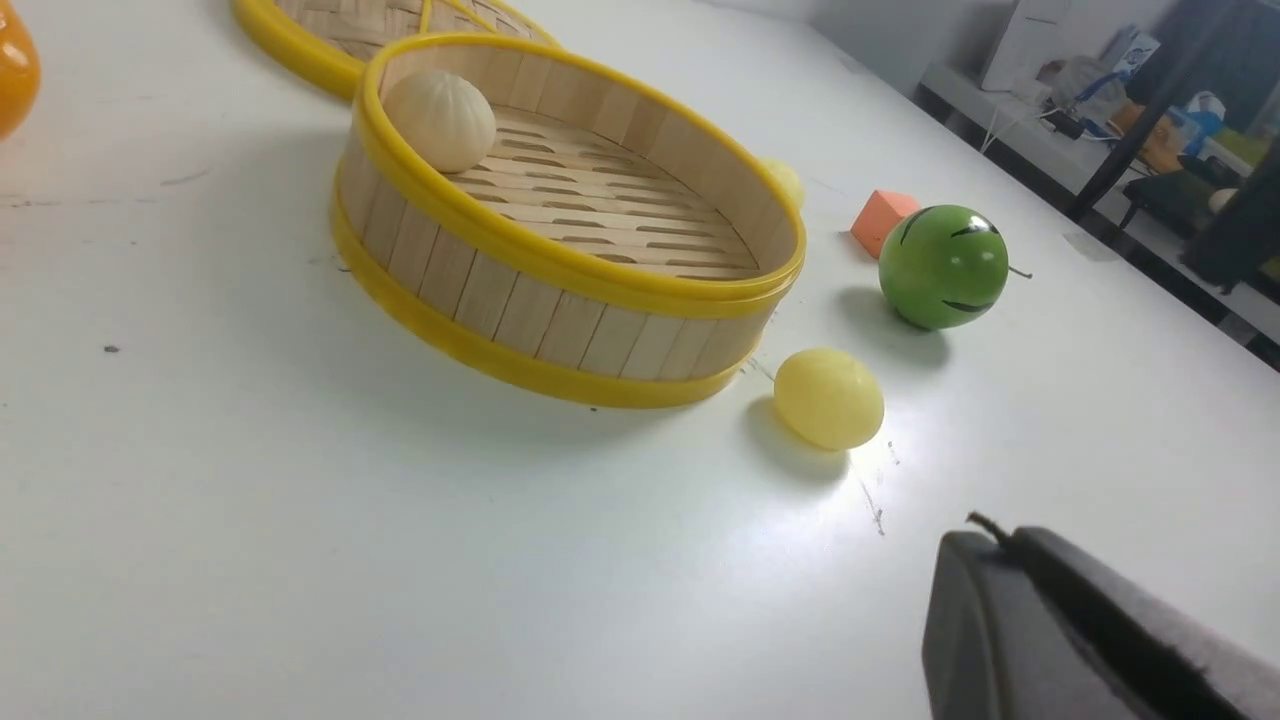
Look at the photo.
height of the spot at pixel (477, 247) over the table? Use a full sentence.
The spot at pixel (477, 247) is 5.2 centimetres above the table.
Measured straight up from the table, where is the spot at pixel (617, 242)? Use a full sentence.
Measured up from the table, the spot at pixel (617, 242) is at 2.8 centimetres.
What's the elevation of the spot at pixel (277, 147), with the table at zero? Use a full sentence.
Relative to the table, the height of the spot at pixel (277, 147) is 0.0 centimetres.
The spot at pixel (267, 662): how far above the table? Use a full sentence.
Relative to the table, the height of the spot at pixel (267, 662) is 0.0 centimetres.
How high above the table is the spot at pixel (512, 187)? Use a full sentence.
Relative to the table, the height of the spot at pixel (512, 187) is 2.8 centimetres.
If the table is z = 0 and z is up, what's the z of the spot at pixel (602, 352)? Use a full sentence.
Relative to the table, the height of the spot at pixel (602, 352) is 2.7 centimetres.
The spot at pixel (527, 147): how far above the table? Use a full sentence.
Measured up from the table, the spot at pixel (527, 147) is at 2.9 centimetres.
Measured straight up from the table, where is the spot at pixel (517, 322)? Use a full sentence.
Measured up from the table, the spot at pixel (517, 322) is at 2.8 centimetres.
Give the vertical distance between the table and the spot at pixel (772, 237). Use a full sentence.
The spot at pixel (772, 237) is 4.8 centimetres above the table.
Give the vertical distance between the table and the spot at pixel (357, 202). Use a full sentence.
Measured up from the table, the spot at pixel (357, 202) is at 2.7 centimetres.
